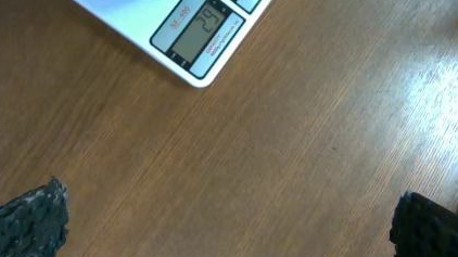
the scale at pixel (188, 23) lateral side vs the fingertips = left
forward gap from the fingertips along the gripper's axis to the scale at pixel (188, 23) = 22.3 centimeters
